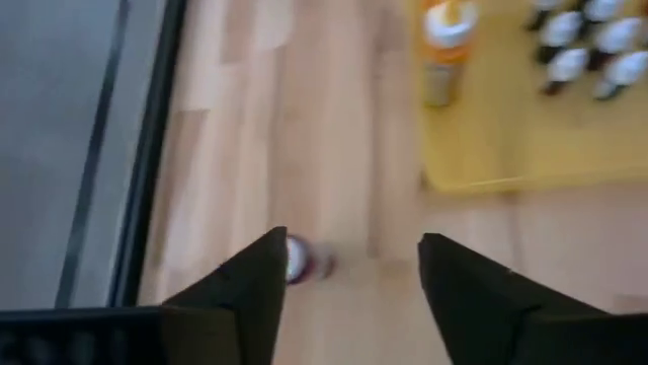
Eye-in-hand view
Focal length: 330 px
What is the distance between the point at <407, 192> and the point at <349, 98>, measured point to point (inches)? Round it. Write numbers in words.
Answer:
four inches
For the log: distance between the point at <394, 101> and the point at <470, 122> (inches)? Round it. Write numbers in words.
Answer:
three inches
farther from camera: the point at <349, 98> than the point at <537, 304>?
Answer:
yes
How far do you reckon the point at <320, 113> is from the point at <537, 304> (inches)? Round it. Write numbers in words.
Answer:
eleven inches
